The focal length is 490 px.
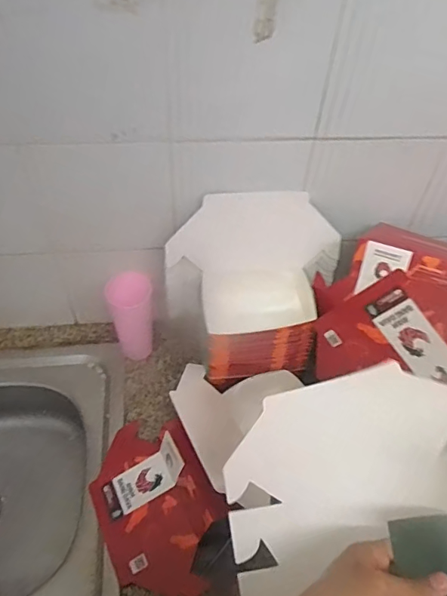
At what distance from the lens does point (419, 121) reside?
694mm

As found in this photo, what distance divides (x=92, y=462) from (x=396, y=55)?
0.764 meters

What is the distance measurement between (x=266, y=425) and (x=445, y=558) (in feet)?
0.767

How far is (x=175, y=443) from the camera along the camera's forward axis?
0.748 meters

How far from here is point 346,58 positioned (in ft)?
2.014

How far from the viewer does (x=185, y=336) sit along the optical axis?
3.087 feet

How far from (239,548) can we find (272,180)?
559 mm

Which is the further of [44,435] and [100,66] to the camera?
[44,435]

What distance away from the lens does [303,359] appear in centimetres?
84.2

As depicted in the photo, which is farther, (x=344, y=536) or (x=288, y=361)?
(x=288, y=361)

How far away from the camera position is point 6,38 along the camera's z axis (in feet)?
2.015

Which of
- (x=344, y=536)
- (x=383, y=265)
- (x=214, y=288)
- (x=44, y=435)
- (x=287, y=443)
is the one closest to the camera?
(x=344, y=536)

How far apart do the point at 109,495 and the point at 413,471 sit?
0.487 metres

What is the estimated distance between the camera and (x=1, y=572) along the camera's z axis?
2.817 ft

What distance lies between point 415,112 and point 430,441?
44.7 centimetres

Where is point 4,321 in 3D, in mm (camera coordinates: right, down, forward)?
(-432, 48, 969)

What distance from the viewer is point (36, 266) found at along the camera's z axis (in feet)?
2.938

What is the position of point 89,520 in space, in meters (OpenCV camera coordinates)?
(-0.211, 0.351, 0.757)

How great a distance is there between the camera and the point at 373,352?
68.7 centimetres

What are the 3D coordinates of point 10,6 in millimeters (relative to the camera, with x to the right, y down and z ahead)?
(-253, -346, 603)

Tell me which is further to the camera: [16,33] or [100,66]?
[100,66]

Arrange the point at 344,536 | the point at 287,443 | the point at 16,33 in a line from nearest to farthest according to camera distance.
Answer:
1. the point at 344,536
2. the point at 287,443
3. the point at 16,33

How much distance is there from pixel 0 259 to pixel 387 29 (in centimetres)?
68.5
